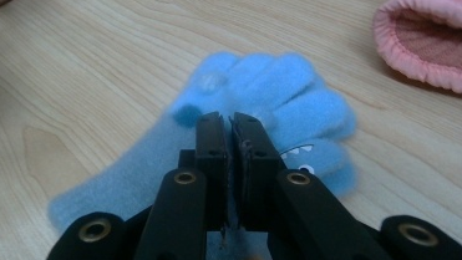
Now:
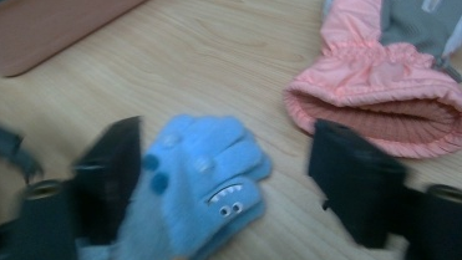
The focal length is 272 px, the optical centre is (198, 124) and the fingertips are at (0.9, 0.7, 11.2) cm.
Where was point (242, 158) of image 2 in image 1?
[317, 116]
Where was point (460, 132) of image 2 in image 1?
out of view
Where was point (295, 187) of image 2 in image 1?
[390, 151]
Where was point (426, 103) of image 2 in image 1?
out of view
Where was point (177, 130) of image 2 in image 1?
[218, 69]
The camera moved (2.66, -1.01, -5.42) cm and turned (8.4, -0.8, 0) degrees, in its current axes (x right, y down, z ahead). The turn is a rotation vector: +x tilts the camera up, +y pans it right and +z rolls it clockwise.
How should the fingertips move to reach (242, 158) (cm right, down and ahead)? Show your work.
In image 1: (317, 116)
Lens distortion: small
Corrected for the turn = (317, 116) rotated by (-8.4, 0.8, 0) degrees = (322, 156)
Parallax in x = 322 - 242 = 80 px
Pixels from centre = 322 - 198 = 124 px
Depth = (focal length × move right - pixels from centre × move ahead) / parallax = (272 × 2.66 - 124 × (-5.42)) / 80 = (723.52 - (-672.08)) / 80 = 1395.6 / 80 = 17.4 cm
Right of the camera = (x - centre x) × depth / focal length = (242 - 198) × 17.4 / 272 = 2.8 cm
Down from the camera = (y - centre y) × depth / focal length = (158 - 124) × 17.4 / 272 = 2.2 cm
From the fingertips = (right, down, depth) - fingertips = (2.8, 2.2, 17.4) - (0.9, 0.7, 11.2) = (1.9, 1.5, 6.2) cm
Is that point where the fingertips would close? no
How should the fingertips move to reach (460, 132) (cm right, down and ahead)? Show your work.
In image 1: out of view, so can't triangulate
Depth ≈ 14.4 cm
Right of the camera ≈ 14.0 cm
Down from the camera ≈ 0.5 cm
From the fingertips = (right, down, depth) - fingertips = (14.0, 0.5, 14.4) - (0.9, 0.7, 11.2) = (13.1, -0.2, 3.2) cm
Is that point where the fingertips would close? no
